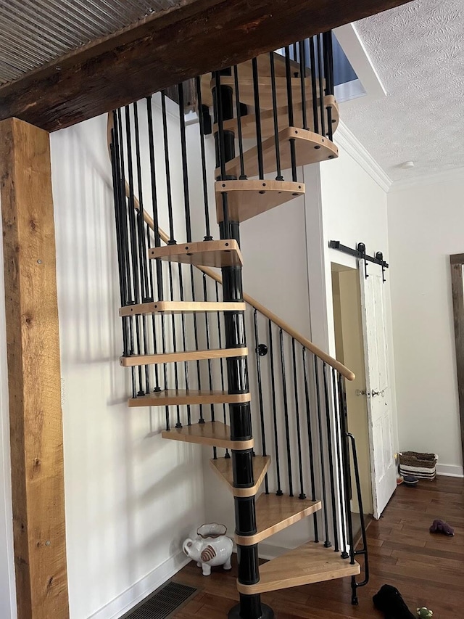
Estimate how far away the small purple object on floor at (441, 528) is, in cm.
338.1
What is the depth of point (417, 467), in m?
4.58
